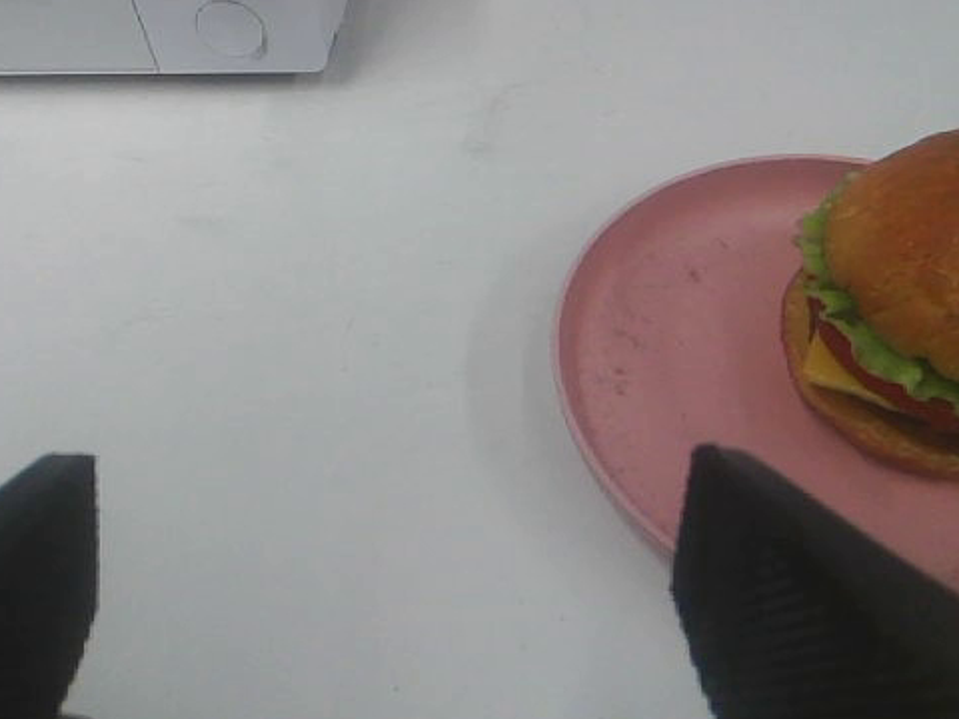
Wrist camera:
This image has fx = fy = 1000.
[request] Is the plate near (678, 322) within a radius of 60 cm around the gripper fingertips? Write 1 for yes and 0 for no.
[reply] 1
[request] my fingertips and the burger near (930, 292), less than 30 cm apart? Write 1 for yes and 0 for no.
[reply] 1
